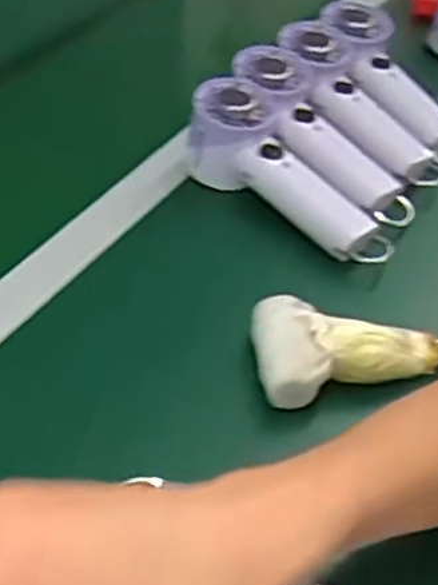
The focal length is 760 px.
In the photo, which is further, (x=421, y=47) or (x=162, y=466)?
(x=421, y=47)

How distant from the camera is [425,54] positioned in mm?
815

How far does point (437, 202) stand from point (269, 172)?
5.66 inches

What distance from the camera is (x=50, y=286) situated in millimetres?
573

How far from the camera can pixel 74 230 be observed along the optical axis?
58.6 cm

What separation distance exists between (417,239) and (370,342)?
177 mm

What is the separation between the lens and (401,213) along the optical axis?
60.0 centimetres

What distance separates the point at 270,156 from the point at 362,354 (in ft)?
0.653

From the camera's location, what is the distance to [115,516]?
0.748ft

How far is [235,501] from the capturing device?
0.242 metres

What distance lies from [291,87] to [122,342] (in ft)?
0.819

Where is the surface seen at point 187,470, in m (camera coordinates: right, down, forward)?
(-0.028, 0.159, 0.665)

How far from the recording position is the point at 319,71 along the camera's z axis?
669 mm

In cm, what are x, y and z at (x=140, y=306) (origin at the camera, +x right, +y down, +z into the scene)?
(-6.0, 1.1, 58.5)

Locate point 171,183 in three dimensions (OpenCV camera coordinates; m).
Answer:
(-0.039, -0.087, 0.633)

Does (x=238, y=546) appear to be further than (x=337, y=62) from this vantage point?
No

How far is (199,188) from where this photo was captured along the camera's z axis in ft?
2.011

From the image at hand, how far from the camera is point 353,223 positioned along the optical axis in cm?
57.7

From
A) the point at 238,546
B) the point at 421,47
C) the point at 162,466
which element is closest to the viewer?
the point at 238,546

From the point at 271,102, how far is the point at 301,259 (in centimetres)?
12.9

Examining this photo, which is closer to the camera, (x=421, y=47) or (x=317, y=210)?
(x=317, y=210)

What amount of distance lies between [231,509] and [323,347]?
0.720ft

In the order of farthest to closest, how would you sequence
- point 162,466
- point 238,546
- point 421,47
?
point 421,47 → point 162,466 → point 238,546
